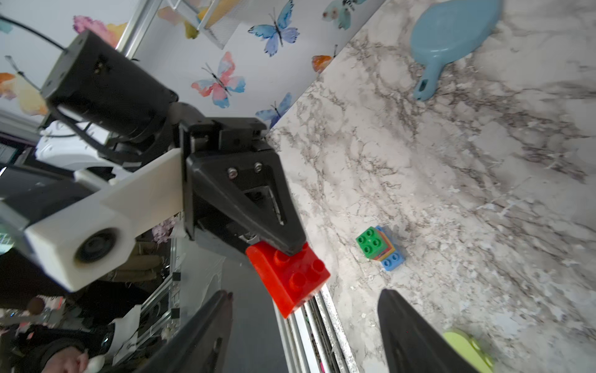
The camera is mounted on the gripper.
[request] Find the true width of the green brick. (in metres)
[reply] 0.034 meters or so.
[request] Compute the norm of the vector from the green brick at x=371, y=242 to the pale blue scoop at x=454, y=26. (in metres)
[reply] Best guess: 0.405 meters.
